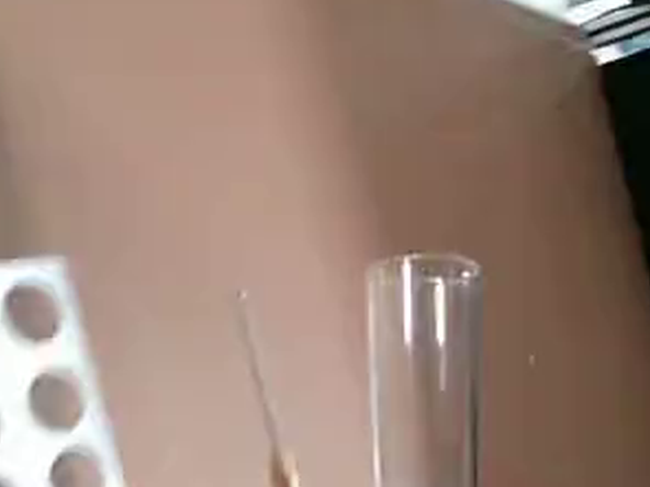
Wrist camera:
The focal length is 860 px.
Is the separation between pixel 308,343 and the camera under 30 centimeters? nope
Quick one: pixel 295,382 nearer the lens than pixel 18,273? nope
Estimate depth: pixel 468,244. ~82.7 centimeters
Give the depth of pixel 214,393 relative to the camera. ~51.4 centimeters
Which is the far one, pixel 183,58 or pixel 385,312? pixel 183,58
